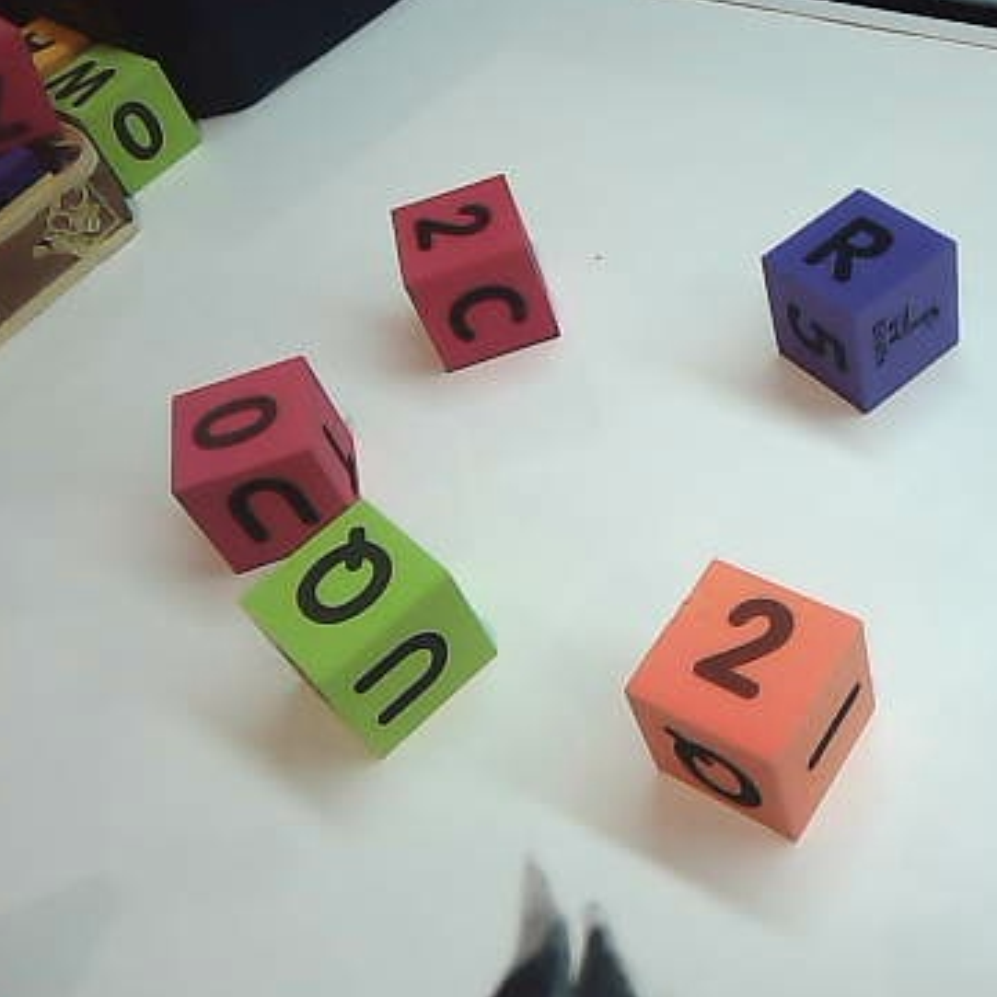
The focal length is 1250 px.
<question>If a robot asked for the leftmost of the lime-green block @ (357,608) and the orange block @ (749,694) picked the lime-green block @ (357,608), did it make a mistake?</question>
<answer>No</answer>
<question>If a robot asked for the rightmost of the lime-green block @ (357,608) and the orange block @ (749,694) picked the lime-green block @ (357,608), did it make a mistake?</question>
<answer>Yes</answer>
